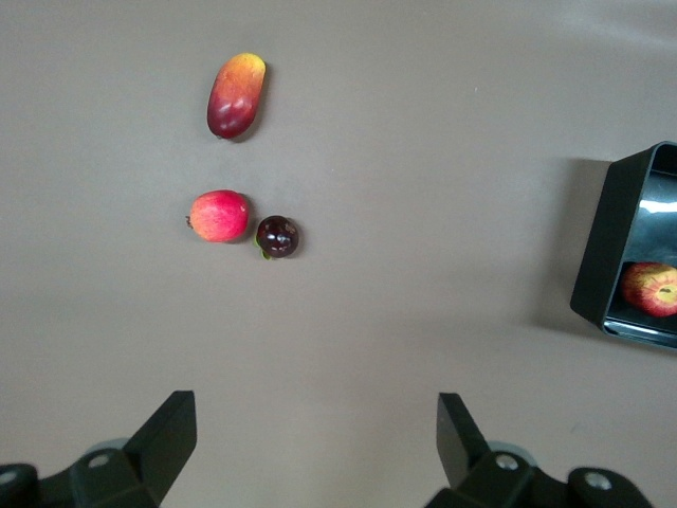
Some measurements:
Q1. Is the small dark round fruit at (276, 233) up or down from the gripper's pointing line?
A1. Up.

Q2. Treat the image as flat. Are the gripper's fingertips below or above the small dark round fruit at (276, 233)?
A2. Below.

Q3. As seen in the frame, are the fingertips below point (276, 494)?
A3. No.

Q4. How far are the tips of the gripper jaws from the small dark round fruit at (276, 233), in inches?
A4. About 16.7 inches.

